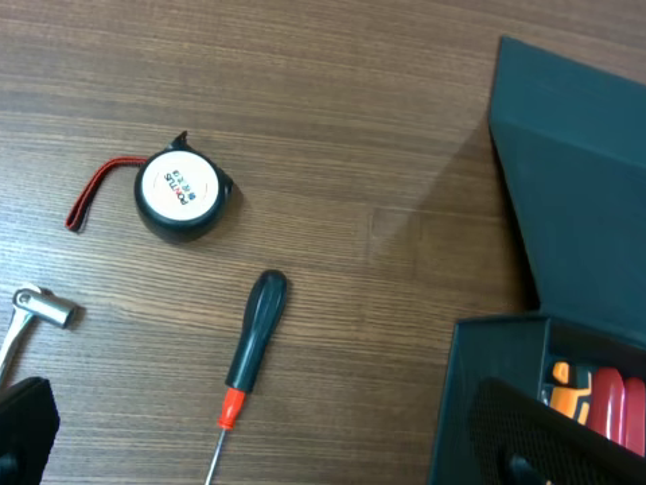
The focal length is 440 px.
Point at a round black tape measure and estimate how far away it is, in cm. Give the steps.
Pixel: (182, 187)
Endpoints: (148, 159), (212, 227)
Size in the image = √((212 − 148)² + (227 − 159)²) = 93 px
Real size ≈ 5.5 cm
Depth = focal length × real size / size in the image = 440 × 5.5 / 93 = 26.0 cm
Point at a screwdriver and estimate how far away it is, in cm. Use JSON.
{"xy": [267, 301], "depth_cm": 26.8}
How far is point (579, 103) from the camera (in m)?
0.357
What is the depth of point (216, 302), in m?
0.282
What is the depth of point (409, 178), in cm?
32.1
